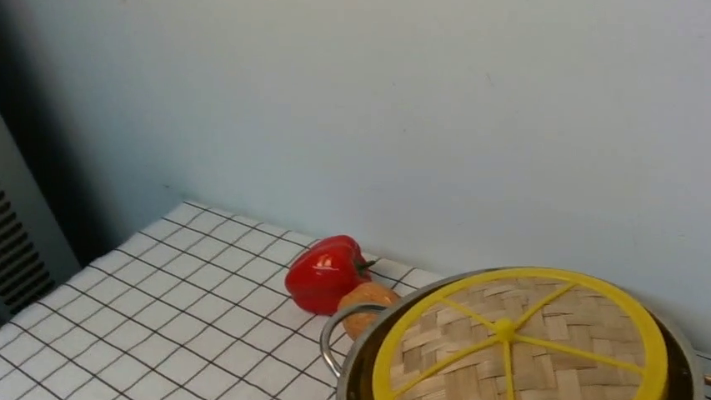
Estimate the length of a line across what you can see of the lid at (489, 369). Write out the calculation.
True size ≈ 21.7 cm
Endpoints: (377, 360), (664, 383)
Size in the image = sqrt((664 - 377)^2 + (383 - 360)^2) = 288 px
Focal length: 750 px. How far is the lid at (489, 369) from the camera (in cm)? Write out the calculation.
Distance = focal length * true size / size in the image = 750 * 21.7 / 288 = 56.5 cm
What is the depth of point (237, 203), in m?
1.010
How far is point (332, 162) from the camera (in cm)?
84.0
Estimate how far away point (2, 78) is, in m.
1.208
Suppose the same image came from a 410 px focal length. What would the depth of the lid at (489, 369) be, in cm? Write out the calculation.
Distance = focal length * true size / size in the image = 410 * 21.7 / 288 = 30.9 cm
